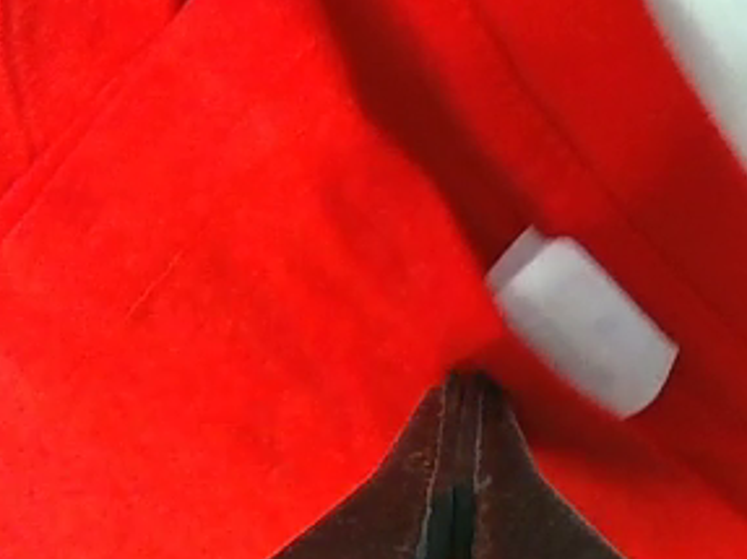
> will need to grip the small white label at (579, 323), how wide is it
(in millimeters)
About 14 millimeters across.
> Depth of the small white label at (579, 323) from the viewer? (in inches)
It's 5.2 inches away.
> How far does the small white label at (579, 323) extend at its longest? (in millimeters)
27 millimeters end to end.
